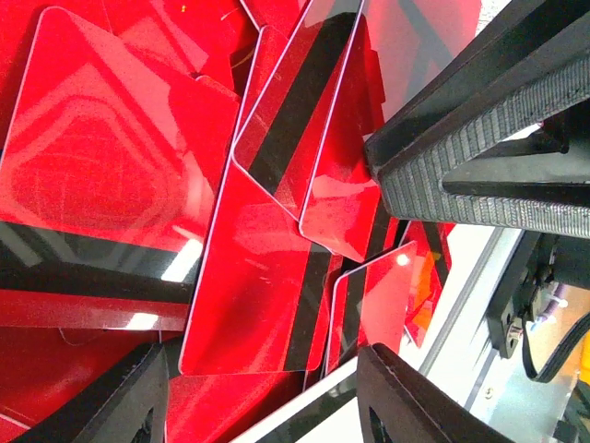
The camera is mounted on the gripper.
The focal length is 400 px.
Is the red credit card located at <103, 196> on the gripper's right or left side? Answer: Left.
